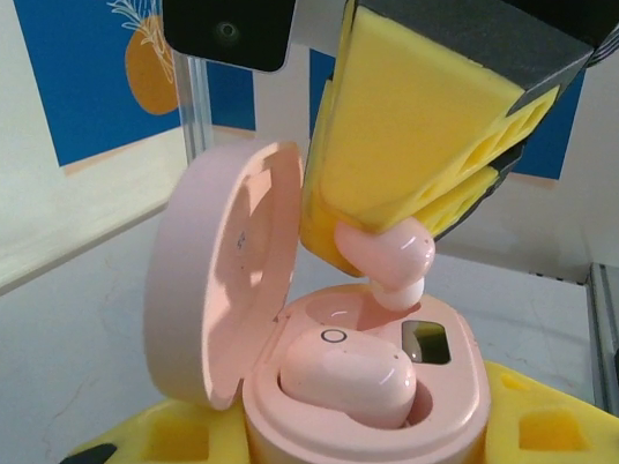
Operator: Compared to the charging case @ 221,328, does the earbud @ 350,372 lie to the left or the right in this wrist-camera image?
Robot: Right.
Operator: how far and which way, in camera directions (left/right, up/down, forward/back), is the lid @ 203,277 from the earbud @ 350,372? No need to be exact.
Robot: Left: 0.02 m; up: 0.01 m; back: 0.01 m.
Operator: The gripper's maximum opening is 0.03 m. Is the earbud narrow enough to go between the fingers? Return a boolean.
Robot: True
